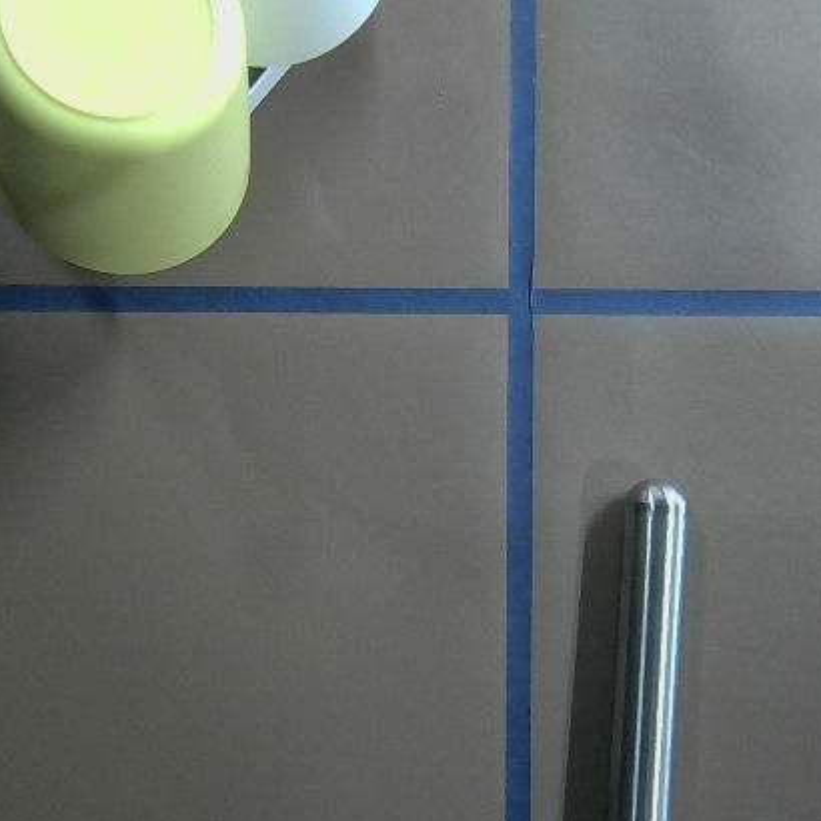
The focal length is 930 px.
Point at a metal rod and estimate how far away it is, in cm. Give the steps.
Pixel: (655, 505)
Edge pixels: (622, 703), (674, 705)
Size in the image = √((674 - 622)² + (705 - 703)²) = 52 px
True size ≈ 1.9 cm
Depth = focal length · true size / size in the image = 930 · 1.9 / 52 = 34.0 cm
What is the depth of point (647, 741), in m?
0.34
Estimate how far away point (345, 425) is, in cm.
35.3
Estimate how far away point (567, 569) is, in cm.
35.7
